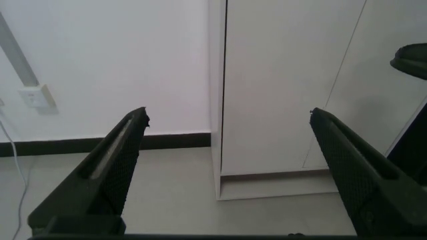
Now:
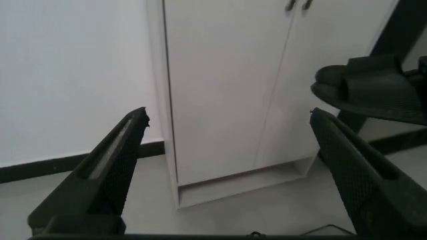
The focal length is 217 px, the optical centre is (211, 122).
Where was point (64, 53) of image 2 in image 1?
[133, 40]
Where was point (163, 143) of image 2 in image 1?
[209, 134]
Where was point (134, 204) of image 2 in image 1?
[177, 189]
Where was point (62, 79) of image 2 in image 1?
[128, 65]
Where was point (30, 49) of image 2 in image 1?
[107, 36]
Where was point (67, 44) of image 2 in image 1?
[136, 32]
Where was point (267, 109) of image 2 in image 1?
[324, 102]
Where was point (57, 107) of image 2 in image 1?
[121, 90]
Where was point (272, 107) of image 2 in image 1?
[330, 100]
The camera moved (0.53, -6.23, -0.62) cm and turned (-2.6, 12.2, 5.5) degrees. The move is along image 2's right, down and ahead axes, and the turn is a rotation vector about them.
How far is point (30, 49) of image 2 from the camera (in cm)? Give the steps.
In image 1: (107, 36)
Lens distortion: small
With the camera's turn undone = (107, 36) rotated by (2.6, -12.2, -5.5) degrees = (29, 25)
Shift in y = 25 - 49 = -24 px
Pixels from centre = 25 - 122 = -97 px
Depth = (focal length * move down - pixels from centre * move ahead) / shift = (217 * (-6.23) - (-97) * (-0.62)) / (-24) = (-1351.91 - 60.14) / (-24) = -1412.05 / (-24) = 58.8 cm
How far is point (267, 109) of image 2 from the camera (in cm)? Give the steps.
In image 1: (324, 102)
Lens distortion: small
With the camera's turn undone = (324, 102) rotated by (2.6, -12.2, -5.5) degrees = (268, 86)
Shift in y = 86 - 109 = -23 px
Pixels from centre = 86 - 122 = -36 px
Depth = (focal length * move down - pixels from centre * move ahead) / shift = (217 * (-6.23) - (-36) * (-0.62)) / (-23) = (-1351.91 - 22.32) / (-23) = -1374.23 / (-23) = 59.7 cm
